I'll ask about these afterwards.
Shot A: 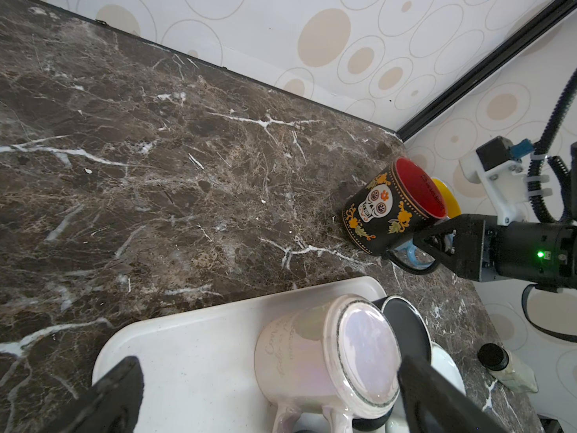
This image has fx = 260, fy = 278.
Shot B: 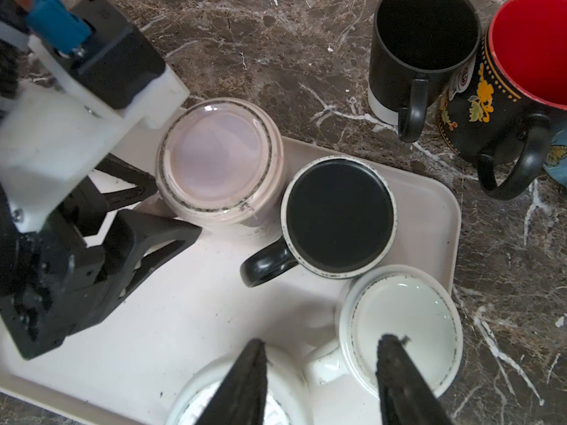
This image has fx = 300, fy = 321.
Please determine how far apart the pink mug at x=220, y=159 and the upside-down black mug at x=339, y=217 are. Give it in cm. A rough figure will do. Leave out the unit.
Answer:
9
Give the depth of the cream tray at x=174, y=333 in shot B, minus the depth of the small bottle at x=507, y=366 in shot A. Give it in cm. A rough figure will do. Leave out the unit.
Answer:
-21
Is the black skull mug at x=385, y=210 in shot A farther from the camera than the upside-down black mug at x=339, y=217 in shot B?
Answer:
Yes
